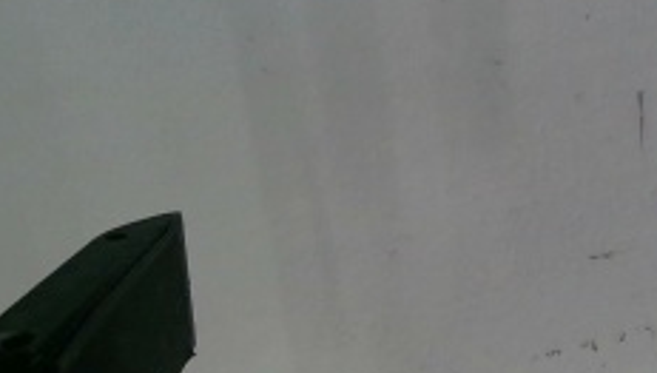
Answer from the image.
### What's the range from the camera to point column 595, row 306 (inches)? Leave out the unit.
6.7

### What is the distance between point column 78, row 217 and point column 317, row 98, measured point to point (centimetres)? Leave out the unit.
7.0

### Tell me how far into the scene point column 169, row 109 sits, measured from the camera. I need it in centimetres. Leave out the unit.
16.0

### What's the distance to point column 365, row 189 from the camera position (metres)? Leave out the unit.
0.163

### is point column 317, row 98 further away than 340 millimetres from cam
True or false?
false

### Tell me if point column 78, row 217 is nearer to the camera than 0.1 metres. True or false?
false

